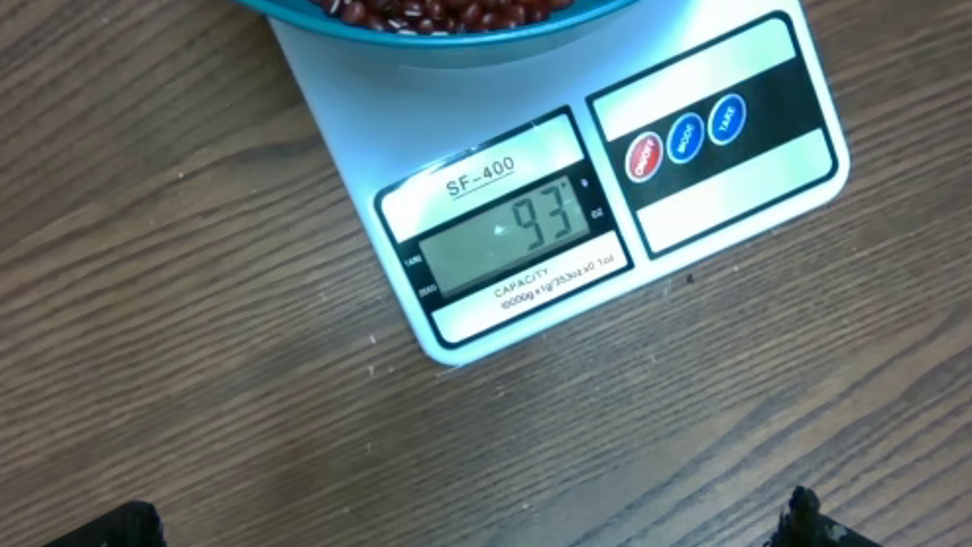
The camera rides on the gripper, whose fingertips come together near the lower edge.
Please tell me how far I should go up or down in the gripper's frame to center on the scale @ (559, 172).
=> Up: 2.3 centimetres.
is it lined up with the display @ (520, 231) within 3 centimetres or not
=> Yes.
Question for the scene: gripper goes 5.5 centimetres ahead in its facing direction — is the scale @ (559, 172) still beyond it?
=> Yes.
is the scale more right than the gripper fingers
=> Yes.
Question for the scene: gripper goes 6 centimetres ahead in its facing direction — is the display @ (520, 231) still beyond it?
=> Yes.
